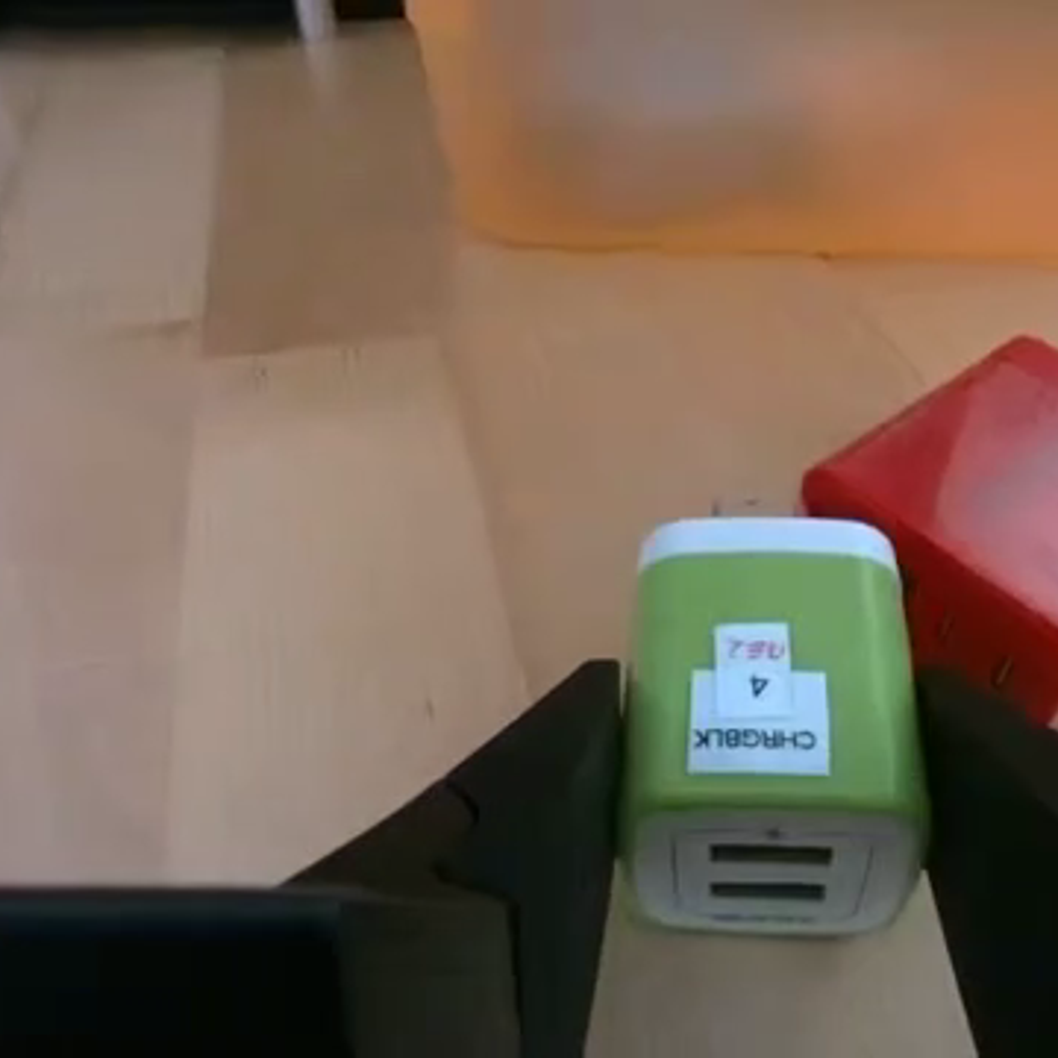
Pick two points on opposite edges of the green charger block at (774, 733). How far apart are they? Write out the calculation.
Physical span ≈ 4.6 cm
Edges: (774, 518), (774, 930)
Span in the image = 930 - 518 = 412 px
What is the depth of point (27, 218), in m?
0.219
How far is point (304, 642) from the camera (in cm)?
13.9
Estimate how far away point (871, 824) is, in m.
0.090
